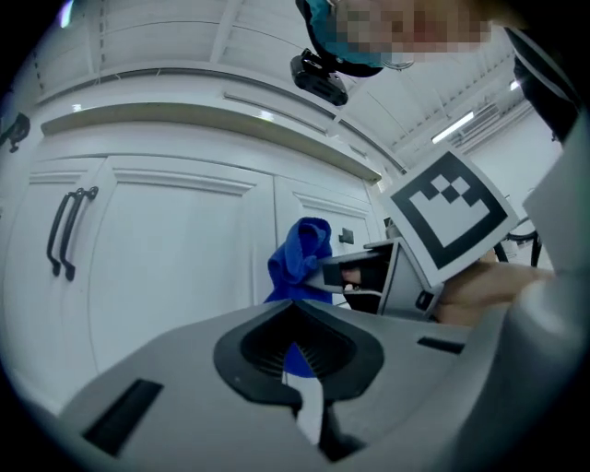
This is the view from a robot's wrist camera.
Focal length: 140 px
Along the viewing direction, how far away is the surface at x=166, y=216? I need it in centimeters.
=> Close to 14.3 centimeters.
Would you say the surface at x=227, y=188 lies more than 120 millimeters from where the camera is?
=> Yes.
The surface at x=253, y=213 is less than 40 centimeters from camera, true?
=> Yes.
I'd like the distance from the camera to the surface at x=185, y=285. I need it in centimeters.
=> The camera is 13.5 centimeters from the surface at x=185, y=285.
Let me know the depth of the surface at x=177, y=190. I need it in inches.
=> Looks like 6.2 inches.
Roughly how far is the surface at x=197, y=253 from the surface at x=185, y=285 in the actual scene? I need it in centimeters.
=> Straight line: 4.1 centimeters.
